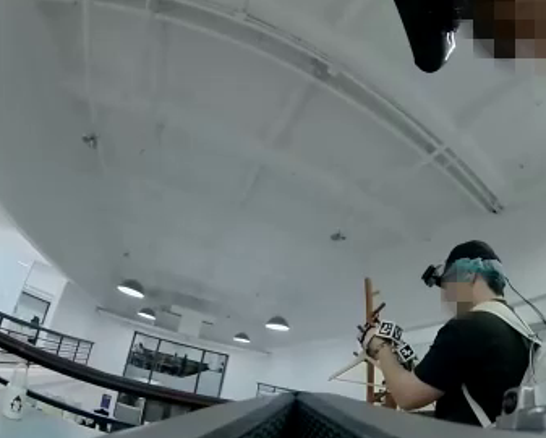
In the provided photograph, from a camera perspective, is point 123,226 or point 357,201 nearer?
point 357,201

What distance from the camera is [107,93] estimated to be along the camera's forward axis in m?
2.655

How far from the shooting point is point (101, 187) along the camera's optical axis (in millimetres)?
4026

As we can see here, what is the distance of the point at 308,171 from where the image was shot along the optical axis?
320.9 cm

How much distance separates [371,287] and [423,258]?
10.039 feet

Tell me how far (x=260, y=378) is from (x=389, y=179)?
6500 mm

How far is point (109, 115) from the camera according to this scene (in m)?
2.915

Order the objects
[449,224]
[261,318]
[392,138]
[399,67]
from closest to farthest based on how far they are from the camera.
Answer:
[399,67] < [392,138] < [449,224] < [261,318]

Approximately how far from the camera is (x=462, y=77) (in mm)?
1739

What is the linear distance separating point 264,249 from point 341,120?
2.875 meters

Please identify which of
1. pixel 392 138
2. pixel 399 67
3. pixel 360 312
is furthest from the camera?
pixel 360 312

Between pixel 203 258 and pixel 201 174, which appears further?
pixel 203 258

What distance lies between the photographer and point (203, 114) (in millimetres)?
2845

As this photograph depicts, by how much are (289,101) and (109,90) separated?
6.994ft

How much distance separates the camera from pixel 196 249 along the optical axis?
5.154 meters

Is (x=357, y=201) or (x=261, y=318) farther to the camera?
(x=261, y=318)

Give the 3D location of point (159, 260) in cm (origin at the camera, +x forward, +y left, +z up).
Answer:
(571.0, 278.6, -92.9)

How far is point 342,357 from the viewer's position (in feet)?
15.618

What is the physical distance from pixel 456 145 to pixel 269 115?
201.0cm

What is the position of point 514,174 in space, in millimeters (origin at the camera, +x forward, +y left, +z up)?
(2193, -2827, 697)

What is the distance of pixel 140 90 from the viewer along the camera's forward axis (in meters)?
2.642

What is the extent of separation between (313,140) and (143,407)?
8.830 metres

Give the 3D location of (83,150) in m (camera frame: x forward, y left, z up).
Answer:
(3.310, 2.849, 1.153)
